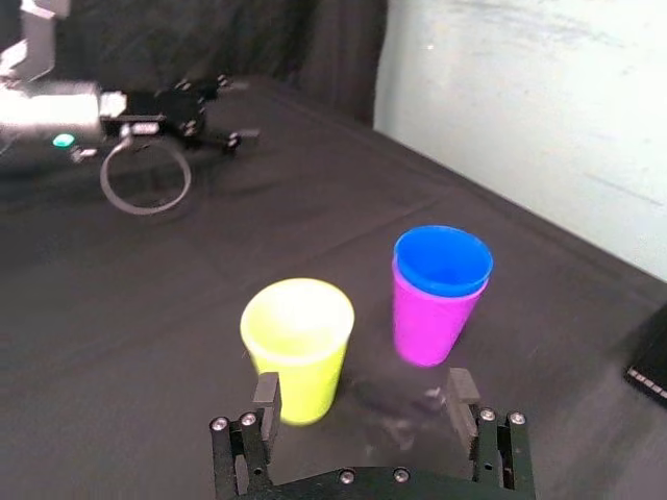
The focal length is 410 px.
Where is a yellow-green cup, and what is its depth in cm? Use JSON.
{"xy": [297, 323], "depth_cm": 26.3}
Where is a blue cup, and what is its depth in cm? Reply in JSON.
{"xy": [443, 260], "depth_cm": 30.5}
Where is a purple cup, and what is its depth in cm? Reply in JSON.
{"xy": [429, 322], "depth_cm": 27.2}
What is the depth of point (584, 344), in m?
0.335
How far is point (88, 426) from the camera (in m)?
0.267
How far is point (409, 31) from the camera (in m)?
0.877
